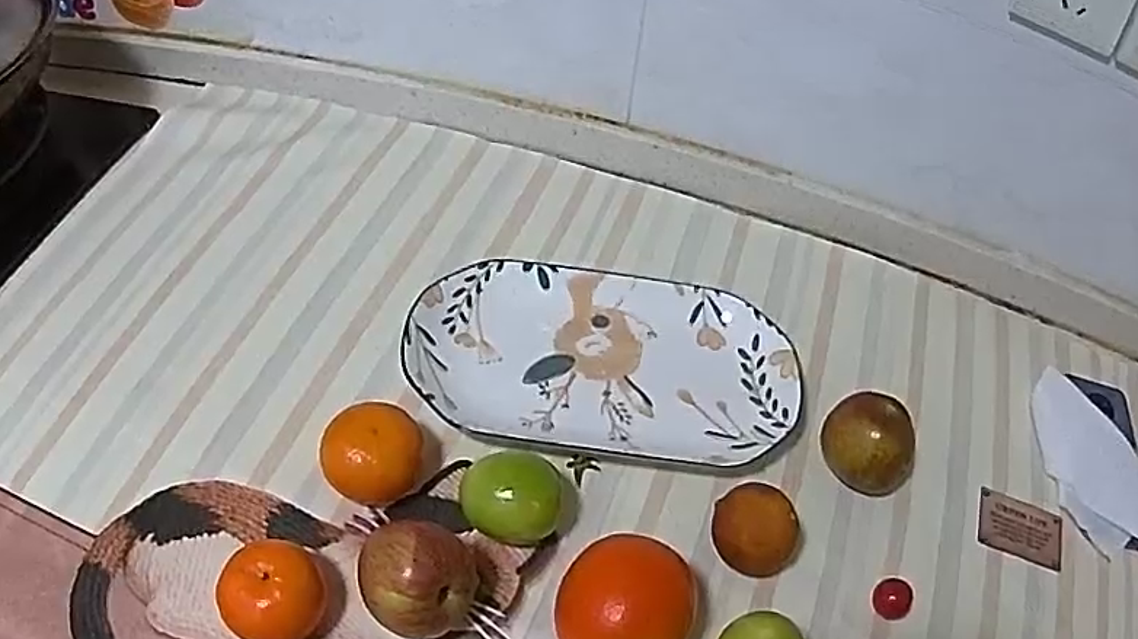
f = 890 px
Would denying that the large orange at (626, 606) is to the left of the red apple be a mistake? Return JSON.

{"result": "no"}

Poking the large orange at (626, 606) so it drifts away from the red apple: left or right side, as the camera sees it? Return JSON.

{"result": "left"}

